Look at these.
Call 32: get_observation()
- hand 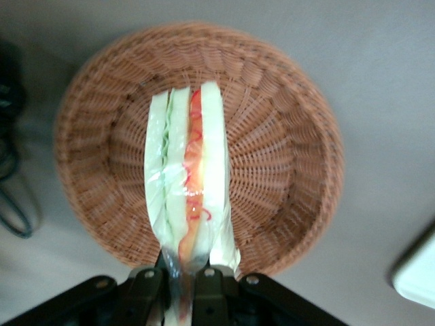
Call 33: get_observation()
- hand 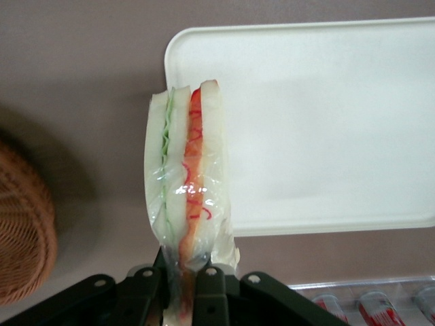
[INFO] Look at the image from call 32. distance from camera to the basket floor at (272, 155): 11.5 inches.
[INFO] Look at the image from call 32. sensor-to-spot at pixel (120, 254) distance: 12.6 inches.
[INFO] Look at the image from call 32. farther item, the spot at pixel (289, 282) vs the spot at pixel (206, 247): The spot at pixel (289, 282).
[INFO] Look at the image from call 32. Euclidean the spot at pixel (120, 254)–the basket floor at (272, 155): 8.5 inches.
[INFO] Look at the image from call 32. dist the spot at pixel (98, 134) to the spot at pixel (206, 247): 8.8 inches.
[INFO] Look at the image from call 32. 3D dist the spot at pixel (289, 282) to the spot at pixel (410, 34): 13.2 inches.
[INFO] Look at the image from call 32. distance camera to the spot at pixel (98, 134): 11.5 inches.
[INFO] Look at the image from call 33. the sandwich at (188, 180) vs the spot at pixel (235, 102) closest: The sandwich at (188, 180).
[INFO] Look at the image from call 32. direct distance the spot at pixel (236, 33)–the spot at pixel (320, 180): 6.2 inches.
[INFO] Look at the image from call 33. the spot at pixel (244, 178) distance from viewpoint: 13.7 inches.
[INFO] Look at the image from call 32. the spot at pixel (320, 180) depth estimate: 10.2 inches.
